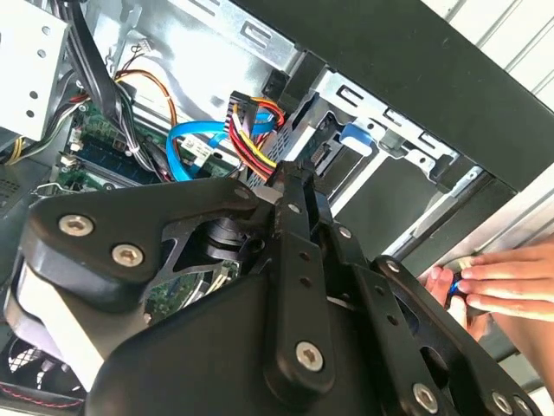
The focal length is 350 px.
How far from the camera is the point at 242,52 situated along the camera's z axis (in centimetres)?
29.3

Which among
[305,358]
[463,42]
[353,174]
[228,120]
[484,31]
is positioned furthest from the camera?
[484,31]

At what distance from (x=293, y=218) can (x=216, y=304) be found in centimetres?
4.5

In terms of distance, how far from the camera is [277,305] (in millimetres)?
71

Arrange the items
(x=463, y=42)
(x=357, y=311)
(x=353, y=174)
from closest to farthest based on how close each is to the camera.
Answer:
(x=357, y=311) < (x=463, y=42) < (x=353, y=174)

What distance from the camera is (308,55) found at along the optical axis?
0.454 feet

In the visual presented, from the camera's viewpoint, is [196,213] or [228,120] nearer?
[196,213]

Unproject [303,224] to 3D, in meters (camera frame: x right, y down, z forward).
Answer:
(0.009, 0.006, 0.110)

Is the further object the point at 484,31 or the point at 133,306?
the point at 484,31

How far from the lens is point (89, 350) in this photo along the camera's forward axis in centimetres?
6.1

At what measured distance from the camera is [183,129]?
200mm

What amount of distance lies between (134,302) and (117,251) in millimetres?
11

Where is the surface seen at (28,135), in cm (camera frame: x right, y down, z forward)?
(-11.9, -3.4, 16.3)

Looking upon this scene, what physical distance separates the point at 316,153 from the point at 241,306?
12.6 centimetres

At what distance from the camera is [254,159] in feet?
0.54

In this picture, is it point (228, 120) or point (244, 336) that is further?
point (228, 120)

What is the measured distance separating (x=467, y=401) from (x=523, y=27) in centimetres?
33.2

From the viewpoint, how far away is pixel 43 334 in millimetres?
76

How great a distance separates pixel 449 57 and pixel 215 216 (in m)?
0.11

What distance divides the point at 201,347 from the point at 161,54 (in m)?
0.29

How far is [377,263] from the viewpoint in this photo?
11.7 cm

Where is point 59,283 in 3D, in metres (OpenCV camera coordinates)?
(-0.042, 0.015, 0.066)

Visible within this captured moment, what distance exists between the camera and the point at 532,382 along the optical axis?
194.1 centimetres
